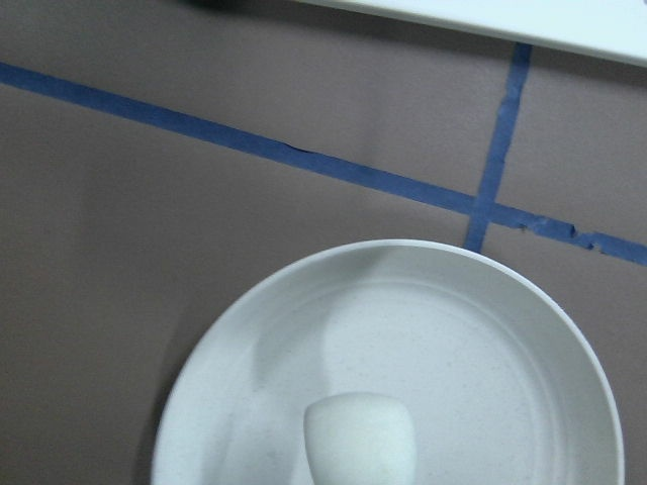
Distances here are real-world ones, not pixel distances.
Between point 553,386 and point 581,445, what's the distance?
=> 0.029 metres.
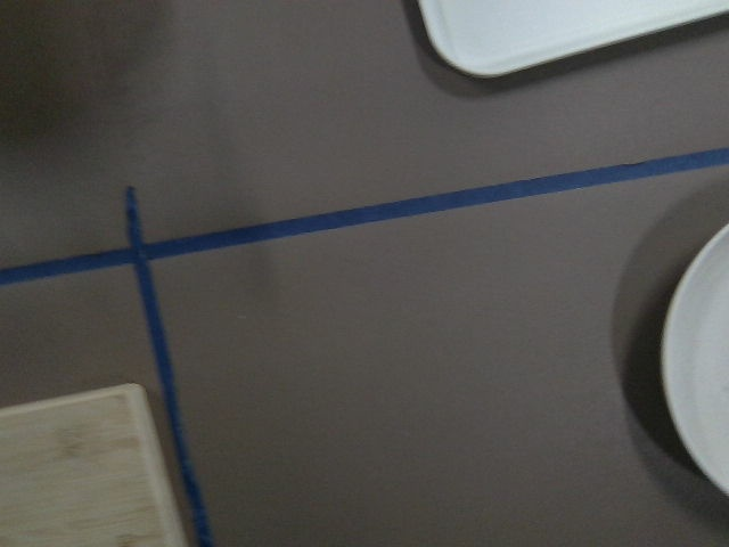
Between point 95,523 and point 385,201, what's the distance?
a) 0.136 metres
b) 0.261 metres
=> b
